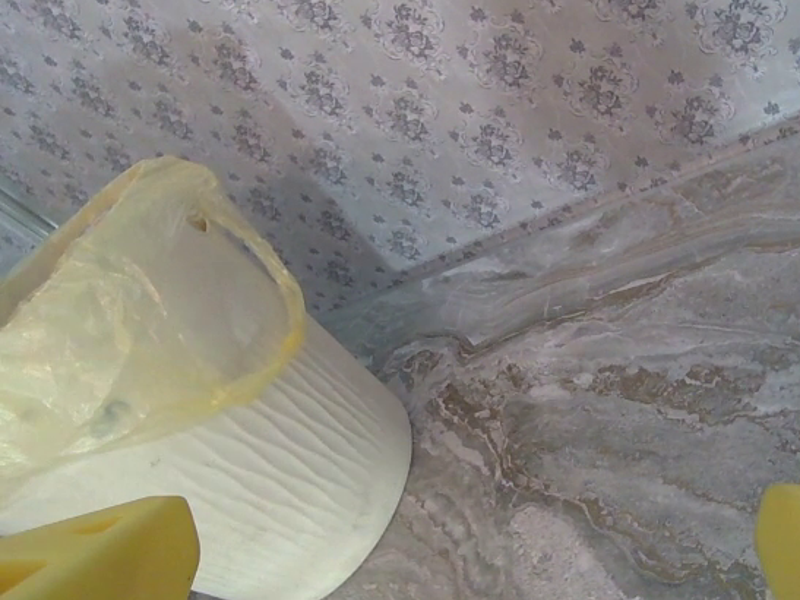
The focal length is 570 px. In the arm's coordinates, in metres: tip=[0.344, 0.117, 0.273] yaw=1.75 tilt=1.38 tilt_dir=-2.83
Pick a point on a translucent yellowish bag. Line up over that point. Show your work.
Translucent yellowish bag: pixel (154, 316)
Where the gripper would land: below the image
Offset right in the image ≈ -0.198 m
Offset up in the image ≈ 0.180 m
Image right, in the arm's axes = (cos(yaw), sin(yaw)) = (cos(1.75), sin(1.75)) = (-0.178, 0.984)
Image up, in the arm's axes = (-sin(yaw), cos(yaw)) = (-0.984, -0.178)
Move = offset right * image right + offset up * image up = -0.198 * (-0.178, 0.984) + 0.180 * (-0.984, -0.178) = (-0.142, -0.227) m
Goal = tip + move = (0.344, 0.117) + (-0.142, -0.227) = (0.202, -0.110) m
Length of the move = sqrt((-0.142)^2 + (-0.227)^2) = 0.268 m
Lined up already (within 0.02 m)? 0.268 >= 0.02, so no
